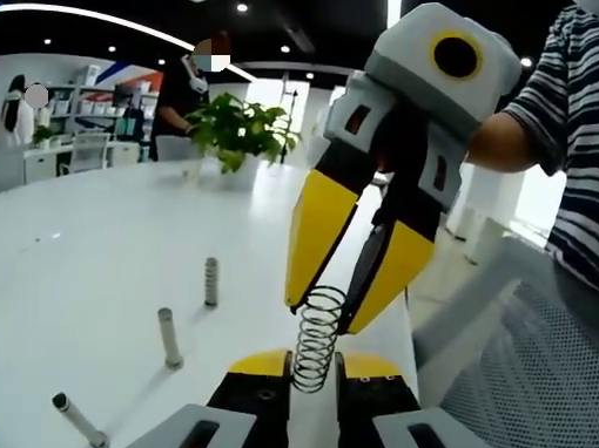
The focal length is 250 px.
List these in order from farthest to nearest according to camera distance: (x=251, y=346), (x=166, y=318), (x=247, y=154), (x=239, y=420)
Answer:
1. (x=247, y=154)
2. (x=251, y=346)
3. (x=166, y=318)
4. (x=239, y=420)

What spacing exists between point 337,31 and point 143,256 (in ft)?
13.952

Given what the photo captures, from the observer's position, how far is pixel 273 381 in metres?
0.075

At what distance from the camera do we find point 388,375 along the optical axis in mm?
73

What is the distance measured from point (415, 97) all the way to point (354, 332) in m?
0.124

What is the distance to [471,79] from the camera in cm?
8.8

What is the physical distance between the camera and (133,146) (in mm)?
2550

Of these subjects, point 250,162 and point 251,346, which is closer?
point 251,346

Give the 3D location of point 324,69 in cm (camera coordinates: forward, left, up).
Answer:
(435.3, -45.2, 315.2)

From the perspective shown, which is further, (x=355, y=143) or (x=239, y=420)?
(x=355, y=143)

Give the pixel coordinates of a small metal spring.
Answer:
[317,338]

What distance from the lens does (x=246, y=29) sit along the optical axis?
3.336 metres

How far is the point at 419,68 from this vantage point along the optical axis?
0.099 m

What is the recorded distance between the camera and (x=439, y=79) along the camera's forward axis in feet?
0.321

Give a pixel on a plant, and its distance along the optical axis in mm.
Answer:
[235, 136], 762 mm

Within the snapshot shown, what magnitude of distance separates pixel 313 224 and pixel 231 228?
42.5 centimetres

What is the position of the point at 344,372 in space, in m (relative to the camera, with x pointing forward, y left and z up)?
(0.079, -0.016, -0.055)

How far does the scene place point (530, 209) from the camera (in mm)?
2657

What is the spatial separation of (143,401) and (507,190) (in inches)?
188.97
